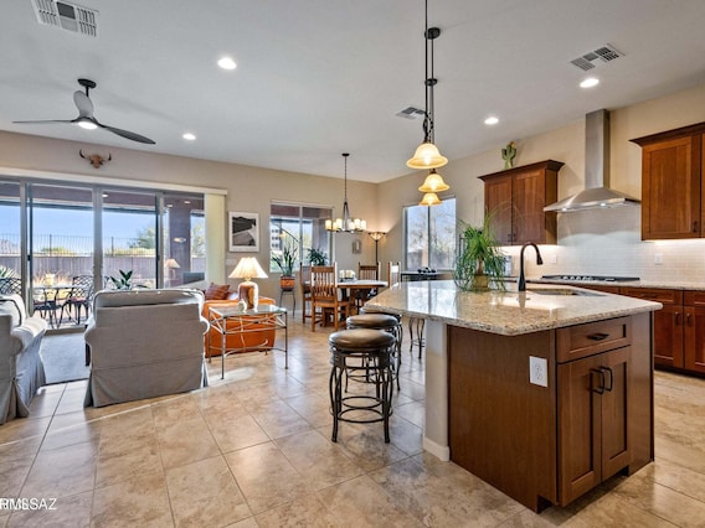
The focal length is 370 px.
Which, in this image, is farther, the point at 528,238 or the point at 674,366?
the point at 528,238

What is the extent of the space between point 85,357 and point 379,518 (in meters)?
4.19

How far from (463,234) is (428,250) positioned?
465 cm

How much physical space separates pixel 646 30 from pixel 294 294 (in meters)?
6.31

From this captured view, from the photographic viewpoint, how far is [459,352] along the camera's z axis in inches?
77.6

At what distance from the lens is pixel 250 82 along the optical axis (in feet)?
12.1

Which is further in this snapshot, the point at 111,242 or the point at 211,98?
the point at 111,242

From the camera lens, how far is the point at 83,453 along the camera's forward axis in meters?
2.17

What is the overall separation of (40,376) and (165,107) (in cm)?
311

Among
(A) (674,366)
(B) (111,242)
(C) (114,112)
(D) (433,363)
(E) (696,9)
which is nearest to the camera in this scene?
(D) (433,363)

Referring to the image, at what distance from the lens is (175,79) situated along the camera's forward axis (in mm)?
3639

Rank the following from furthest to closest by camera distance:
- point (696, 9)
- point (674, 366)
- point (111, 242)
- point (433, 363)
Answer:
point (111, 242) → point (674, 366) → point (696, 9) → point (433, 363)

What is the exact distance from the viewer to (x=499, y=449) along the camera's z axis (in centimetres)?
179

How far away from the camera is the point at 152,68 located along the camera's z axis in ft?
11.2

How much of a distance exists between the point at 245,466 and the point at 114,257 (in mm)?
5344

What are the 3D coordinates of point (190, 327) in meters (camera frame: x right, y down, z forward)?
(-1.39, 0.55, 3.13)

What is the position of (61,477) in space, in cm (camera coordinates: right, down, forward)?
(-154, 113, 192)

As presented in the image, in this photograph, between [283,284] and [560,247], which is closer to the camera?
[560,247]

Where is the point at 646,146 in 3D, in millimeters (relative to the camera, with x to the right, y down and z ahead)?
(3123, -1247, 3951)

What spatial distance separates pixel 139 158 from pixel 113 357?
14.3ft

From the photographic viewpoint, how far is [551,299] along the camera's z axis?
218cm

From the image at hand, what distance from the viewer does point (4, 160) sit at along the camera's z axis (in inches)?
203

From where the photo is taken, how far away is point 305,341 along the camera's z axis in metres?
5.06
